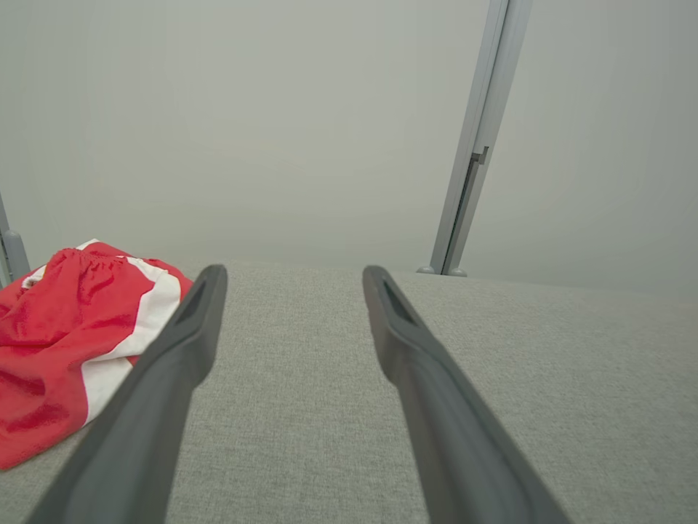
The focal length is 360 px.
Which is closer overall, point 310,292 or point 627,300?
point 310,292

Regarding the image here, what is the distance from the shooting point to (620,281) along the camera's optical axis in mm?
836

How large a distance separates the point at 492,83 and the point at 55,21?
0.802m

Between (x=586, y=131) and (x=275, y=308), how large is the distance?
67.6 cm

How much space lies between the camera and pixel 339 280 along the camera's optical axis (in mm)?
441

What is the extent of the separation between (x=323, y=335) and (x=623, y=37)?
28.58 inches

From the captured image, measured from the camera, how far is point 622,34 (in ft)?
2.039

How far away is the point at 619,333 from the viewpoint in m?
0.400

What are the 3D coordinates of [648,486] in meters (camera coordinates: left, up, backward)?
(-0.189, -0.142, -0.239)

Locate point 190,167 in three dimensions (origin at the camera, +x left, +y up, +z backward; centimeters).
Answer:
(32.1, 19.3, -68.5)

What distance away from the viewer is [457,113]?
0.666m

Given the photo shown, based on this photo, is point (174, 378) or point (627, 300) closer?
point (174, 378)

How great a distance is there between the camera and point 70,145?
0.654 m

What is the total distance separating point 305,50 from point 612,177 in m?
0.633

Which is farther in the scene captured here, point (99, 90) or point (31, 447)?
point (99, 90)

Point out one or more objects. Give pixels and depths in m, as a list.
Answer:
- red shorts (30, 364): 0.211 m

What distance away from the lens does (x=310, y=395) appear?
26.7 centimetres

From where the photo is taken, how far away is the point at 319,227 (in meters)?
0.754
